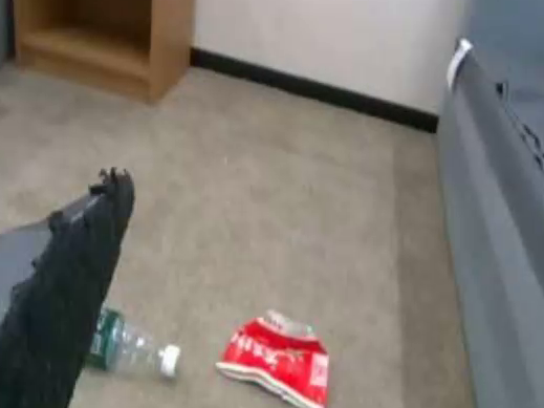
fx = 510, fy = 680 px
Whats the length of the red-and-white packet
about 15.5 cm
If I drew a straight line from the bottle seen at x=125, y=350 to the red-and-white packet seen at x=276, y=352, how long would it be?
about 22.1 cm
